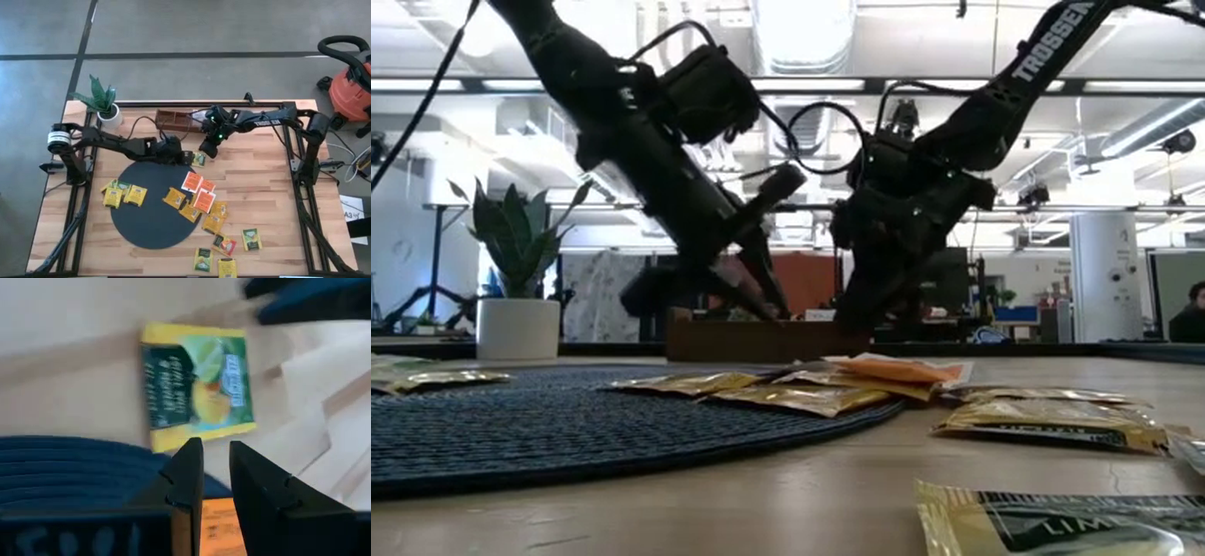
Query: tool tip to the packet at (196, 386), in tool frame
Report lengths in centimetres.
Result: Move the gripper 0.9 cm left, 1.0 cm up and 5.5 cm forward.
